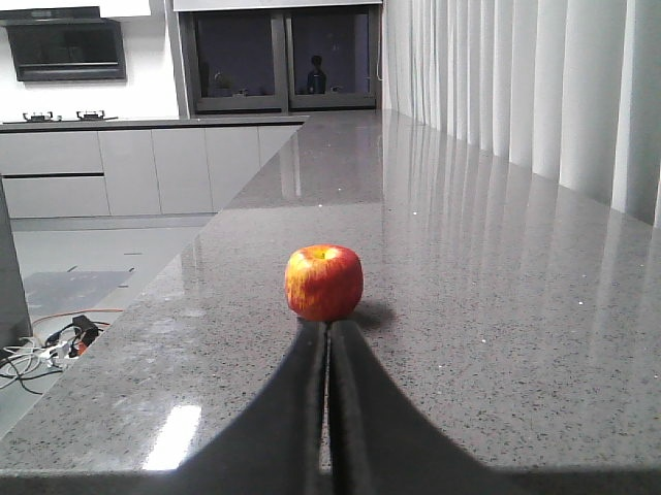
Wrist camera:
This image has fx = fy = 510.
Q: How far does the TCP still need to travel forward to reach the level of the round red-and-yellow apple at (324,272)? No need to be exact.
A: 29cm
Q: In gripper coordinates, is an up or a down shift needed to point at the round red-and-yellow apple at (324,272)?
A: down
